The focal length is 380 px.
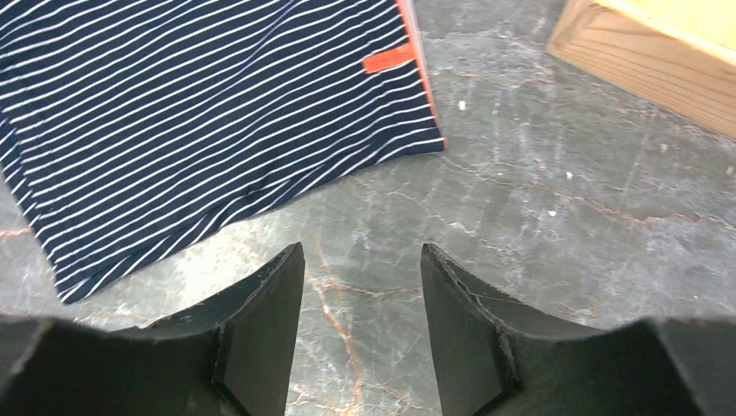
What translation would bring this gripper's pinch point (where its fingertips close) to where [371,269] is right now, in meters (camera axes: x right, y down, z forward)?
(0.005, 0.016, 0.058)

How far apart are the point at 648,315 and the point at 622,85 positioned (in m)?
0.130

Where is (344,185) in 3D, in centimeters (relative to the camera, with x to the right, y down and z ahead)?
(-1.2, -1.4, 21.1)

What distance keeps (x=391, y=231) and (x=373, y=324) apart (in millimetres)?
52

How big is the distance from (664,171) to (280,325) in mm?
227

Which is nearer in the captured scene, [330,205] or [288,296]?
[288,296]

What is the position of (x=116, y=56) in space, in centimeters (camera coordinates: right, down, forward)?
(-14.3, -8.8, 21.3)

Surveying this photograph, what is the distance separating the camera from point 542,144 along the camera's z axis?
21.3cm

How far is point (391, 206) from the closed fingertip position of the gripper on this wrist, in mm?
65

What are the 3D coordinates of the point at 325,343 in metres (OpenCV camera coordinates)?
(-0.022, 0.073, 0.204)

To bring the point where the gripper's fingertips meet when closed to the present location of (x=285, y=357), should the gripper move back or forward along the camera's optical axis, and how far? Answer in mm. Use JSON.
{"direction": "back", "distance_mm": 34}

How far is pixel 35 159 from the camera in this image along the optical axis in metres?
0.208

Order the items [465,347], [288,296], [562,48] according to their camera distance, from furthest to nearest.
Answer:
[562,48], [288,296], [465,347]

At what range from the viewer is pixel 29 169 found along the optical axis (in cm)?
20.8

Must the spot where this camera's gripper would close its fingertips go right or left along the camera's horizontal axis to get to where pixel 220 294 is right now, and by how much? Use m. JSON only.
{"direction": "left", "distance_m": 0.035}

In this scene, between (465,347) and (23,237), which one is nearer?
(465,347)

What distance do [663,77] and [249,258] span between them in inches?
9.39

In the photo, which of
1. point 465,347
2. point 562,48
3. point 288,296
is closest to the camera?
point 465,347

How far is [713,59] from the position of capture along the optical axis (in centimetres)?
16.9

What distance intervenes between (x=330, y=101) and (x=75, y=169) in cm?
14.8

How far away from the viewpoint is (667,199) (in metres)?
0.211

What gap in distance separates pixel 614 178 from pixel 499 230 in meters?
0.073

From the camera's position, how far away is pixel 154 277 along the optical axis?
0.677 ft

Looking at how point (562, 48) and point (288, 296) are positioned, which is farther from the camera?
point (562, 48)

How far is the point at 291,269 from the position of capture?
0.124m

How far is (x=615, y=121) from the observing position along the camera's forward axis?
8.44 inches

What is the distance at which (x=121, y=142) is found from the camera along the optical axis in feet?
0.689
